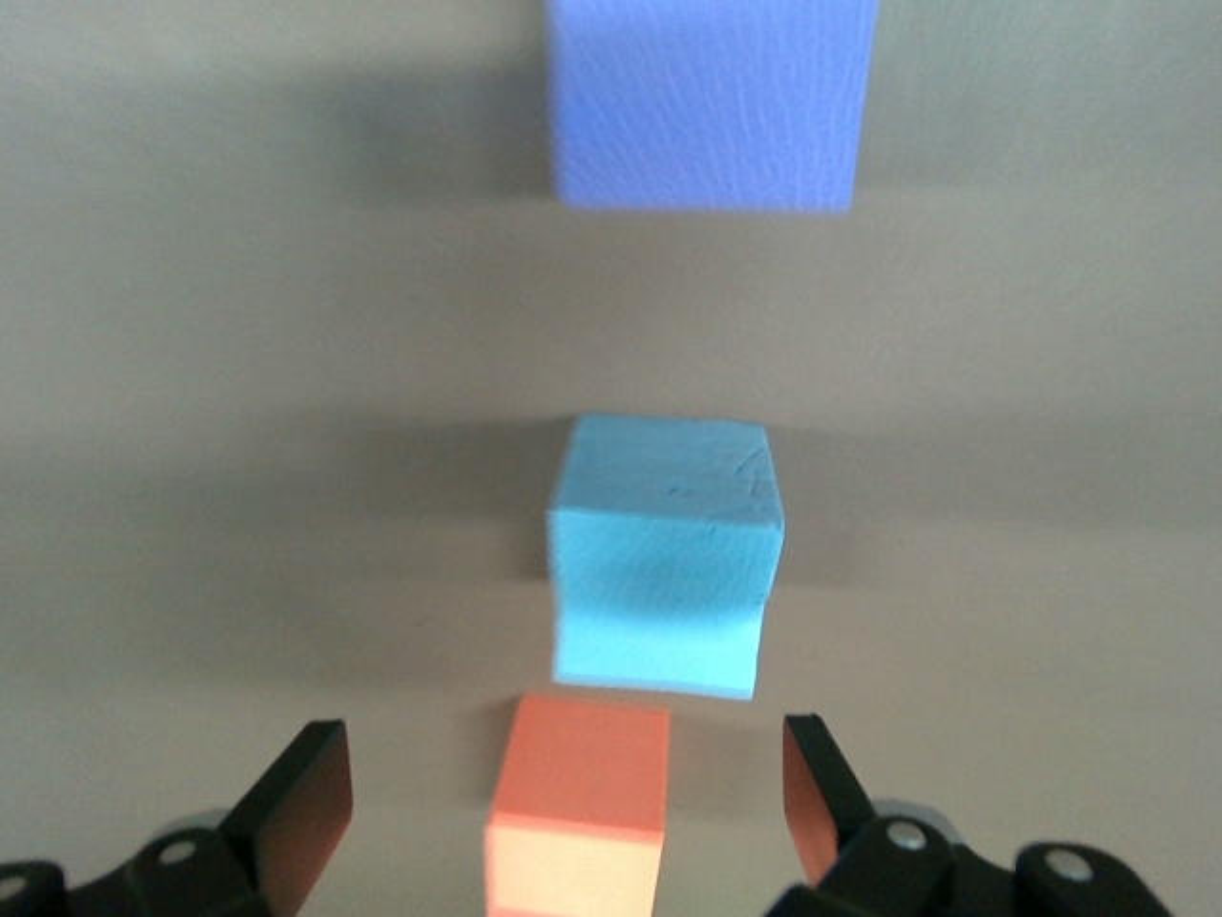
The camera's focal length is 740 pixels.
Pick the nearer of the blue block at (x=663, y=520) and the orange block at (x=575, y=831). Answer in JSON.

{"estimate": "blue block"}

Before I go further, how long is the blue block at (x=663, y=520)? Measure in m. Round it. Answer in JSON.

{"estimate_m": 0.09}

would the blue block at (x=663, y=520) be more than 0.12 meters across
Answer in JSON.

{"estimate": false}

